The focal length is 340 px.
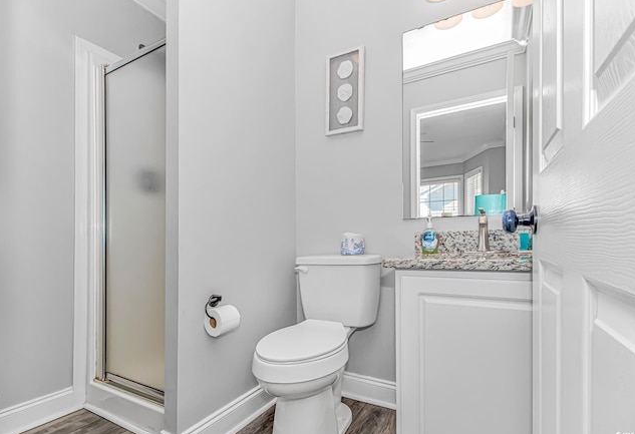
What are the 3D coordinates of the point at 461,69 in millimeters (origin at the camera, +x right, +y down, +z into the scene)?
(749, -764, 1776)

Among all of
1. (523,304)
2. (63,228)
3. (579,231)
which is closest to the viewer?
(579,231)

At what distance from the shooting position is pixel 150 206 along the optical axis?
1.75 meters

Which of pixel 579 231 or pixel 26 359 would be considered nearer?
pixel 579 231

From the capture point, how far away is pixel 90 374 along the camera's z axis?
6.07ft

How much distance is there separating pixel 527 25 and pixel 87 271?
101 inches

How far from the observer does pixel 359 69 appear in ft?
6.58

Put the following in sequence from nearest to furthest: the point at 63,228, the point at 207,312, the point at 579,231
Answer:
the point at 579,231 < the point at 207,312 < the point at 63,228

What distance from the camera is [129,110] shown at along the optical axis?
1.86 metres

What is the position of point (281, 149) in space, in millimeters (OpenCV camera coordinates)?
(-220, -411, 2092)

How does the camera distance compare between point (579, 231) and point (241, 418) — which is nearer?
point (579, 231)

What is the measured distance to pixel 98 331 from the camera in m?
1.89

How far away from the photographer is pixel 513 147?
1650mm

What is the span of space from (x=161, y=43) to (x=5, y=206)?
108 centimetres

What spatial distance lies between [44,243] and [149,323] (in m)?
0.68

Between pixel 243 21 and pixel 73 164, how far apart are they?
1.22 m

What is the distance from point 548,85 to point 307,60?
181 cm

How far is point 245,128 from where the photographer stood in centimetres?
181

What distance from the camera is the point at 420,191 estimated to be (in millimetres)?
1849

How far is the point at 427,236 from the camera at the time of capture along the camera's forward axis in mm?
1682

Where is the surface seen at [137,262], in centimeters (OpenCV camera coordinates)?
(-95, 24, 180)

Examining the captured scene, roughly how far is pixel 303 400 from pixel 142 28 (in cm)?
250

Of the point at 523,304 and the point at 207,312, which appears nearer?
the point at 523,304
